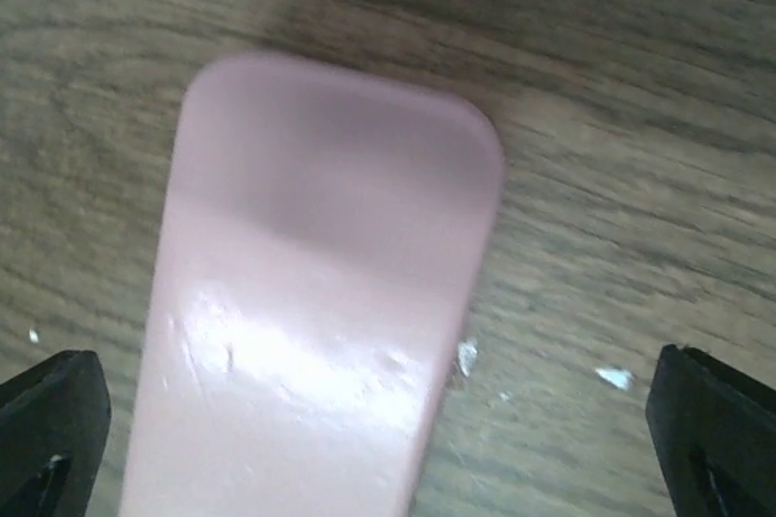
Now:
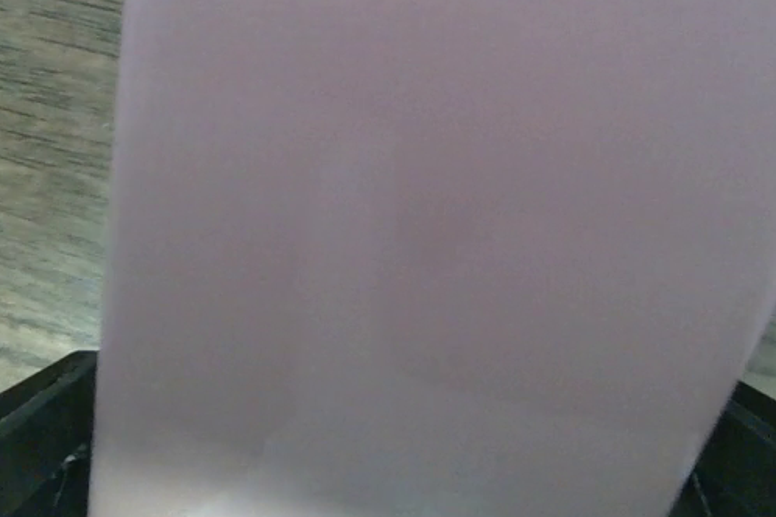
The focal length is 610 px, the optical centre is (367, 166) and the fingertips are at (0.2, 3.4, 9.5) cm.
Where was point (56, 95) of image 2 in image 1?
[137, 178]
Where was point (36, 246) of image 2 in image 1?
[116, 265]
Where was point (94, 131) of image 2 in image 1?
[156, 198]
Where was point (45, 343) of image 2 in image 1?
[116, 327]
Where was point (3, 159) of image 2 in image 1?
[103, 213]
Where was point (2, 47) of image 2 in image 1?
[110, 150]
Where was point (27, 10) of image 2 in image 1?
[125, 131]
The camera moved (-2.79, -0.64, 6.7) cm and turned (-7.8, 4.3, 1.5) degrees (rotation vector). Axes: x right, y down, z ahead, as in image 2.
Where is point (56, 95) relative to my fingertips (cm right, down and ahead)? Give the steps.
Match in image 1: (137, 178)
Lens distortion: small
Without the rotation = (137, 178) rotated by (7.8, -4.3, -1.5) degrees = (81, 101)
Shift in x = 81 - 56 = 25 px
Pixels from centre = 81 - 367 = -286 px
Depth = (focal length * move right - pixels from centre * move ahead) / shift = (610 * (-2.79) - (-286) * 6.7) / 25 = (-1701.9 - (-1916.2)) / 25 = 214.3 / 25 = 8.6 cm
Right of the camera = (x - centre x) * depth / focal length = (56 - 367) * 8.6 / 610 = -4.4 cm
Down from the camera = (y - centre y) * depth / focal length = (95 - 166) * 8.6 / 610 = -1.0 cm
From the fingertips = (right, down, depth) - fingertips = (-4.4, -1.0, 8.6) - (0.2, 3.4, 9.5) = (-4.6, -4.4, -0.9) cm
Between the fingers? no
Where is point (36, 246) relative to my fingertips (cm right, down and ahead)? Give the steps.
Match in image 1: (116, 265)
Lens distortion: small
Without the rotation = (116, 265) rotated by (7.8, -4.3, -1.5) degrees = (66, 190)
Shift in y = 190 - 246 = -56 px
Pixels from centre = 190 - 166 = 24 px
Depth = (focal length * move down - pixels from centre * move ahead) / shift = (610 * (-0.64) - 24 * 6.7) / (-56) = (-390.4 - 160.8) / (-56) = -551.2 / (-56) = 9.8 cm
Right of the camera = (x - centre x) * depth / focal length = (36 - 367) * 9.8 / 610 = -5.3 cm
Down from the camera = (y - centre y) * depth / focal length = (246 - 166) * 9.8 / 610 = 1.3 cm
From the fingertips = (right, down, depth) - fingertips = (-5.3, 1.3, 9.8) - (0.2, 3.4, 9.5) = (-5.5, -2.1, 0.3) cm
Between the fingers? no
